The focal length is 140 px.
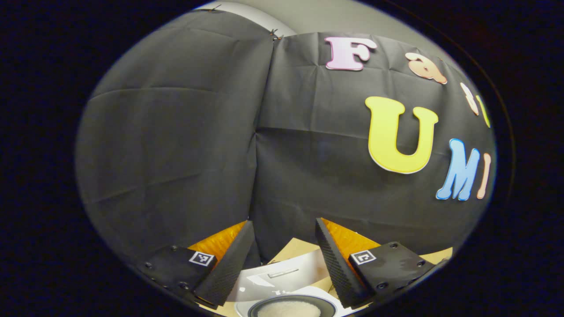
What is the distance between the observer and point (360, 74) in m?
0.44

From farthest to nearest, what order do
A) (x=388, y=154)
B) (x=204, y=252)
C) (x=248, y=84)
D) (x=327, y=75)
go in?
(x=248, y=84) > (x=327, y=75) > (x=388, y=154) > (x=204, y=252)

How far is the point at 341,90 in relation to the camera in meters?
0.50

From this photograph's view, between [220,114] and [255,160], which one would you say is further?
[255,160]

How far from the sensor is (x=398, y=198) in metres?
0.43

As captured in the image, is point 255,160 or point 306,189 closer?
point 306,189

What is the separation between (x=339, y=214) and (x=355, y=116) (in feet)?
1.62

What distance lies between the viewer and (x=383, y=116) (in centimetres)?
43.0

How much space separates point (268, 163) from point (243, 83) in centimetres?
47.6

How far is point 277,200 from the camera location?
70.5cm

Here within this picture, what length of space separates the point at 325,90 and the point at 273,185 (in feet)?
1.90

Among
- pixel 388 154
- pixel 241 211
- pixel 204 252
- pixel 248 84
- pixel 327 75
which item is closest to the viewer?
pixel 204 252

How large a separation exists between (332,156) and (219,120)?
20.07 inches

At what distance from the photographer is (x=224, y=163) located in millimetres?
601

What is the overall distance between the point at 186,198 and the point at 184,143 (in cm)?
26.6

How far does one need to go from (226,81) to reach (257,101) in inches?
8.17

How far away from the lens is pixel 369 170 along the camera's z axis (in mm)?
489

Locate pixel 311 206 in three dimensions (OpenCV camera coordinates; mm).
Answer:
(138, 241, 621)

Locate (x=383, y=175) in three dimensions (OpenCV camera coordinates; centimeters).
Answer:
(40.8, 6.1, 46.1)

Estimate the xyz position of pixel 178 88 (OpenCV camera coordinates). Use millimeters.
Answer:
(-392, -312, 348)

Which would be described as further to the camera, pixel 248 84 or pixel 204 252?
pixel 248 84

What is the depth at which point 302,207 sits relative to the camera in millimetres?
644

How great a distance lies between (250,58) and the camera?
1.740 ft
